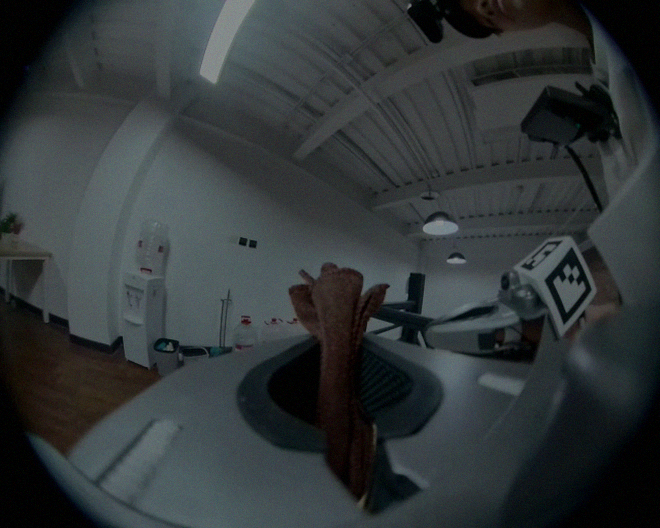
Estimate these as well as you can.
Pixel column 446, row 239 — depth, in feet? 14.2 feet.
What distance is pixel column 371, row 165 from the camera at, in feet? Its depth is about 7.0 feet.
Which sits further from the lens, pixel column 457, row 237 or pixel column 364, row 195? My answer is pixel column 457, row 237.
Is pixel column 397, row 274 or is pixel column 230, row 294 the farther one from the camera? It would be pixel column 397, row 274.
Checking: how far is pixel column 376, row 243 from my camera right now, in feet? I'd estimate 10.4 feet.
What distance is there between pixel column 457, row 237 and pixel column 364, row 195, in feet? Around 11.6 feet.
